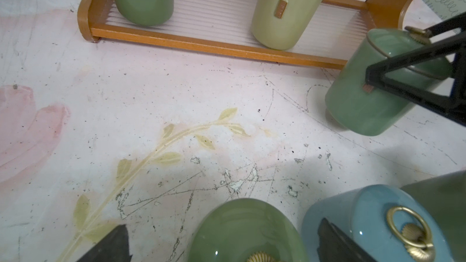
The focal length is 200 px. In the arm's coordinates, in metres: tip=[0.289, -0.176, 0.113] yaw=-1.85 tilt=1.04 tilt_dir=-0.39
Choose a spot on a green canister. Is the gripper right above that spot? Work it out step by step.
Green canister: pixel (239, 236)
Where the gripper would land: (218, 239)
Gap right in the image ~ 0.011 m
Gap up in the image ~ 0.001 m
Image right, in the arm's axes = (cos(yaw), sin(yaw)) = (cos(-1.85), sin(-1.85)) = (-0.276, -0.961)
Image up, in the arm's axes = (-sin(yaw), cos(yaw)) = (0.961, -0.276)
Move = gap right * image right + gap up * image up = 0.011 * (-0.276, -0.961) + 0.001 * (0.961, -0.276) = (-0.002, -0.011) m
Goal = tip + move = (0.289, -0.176) + (-0.002, -0.011) = (0.287, -0.187) m
Length of the move = sqrt((-0.002)**2 + (-0.011)**2) = 0.011 m
Lined up (within 0.02 m)? 0.011 < 0.02, so yes
